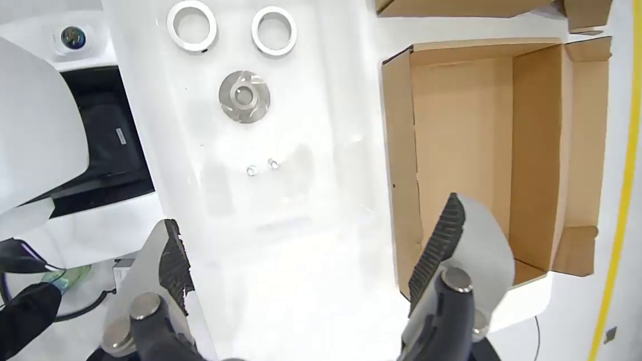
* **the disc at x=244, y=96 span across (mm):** 55
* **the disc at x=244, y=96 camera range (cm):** 29.2
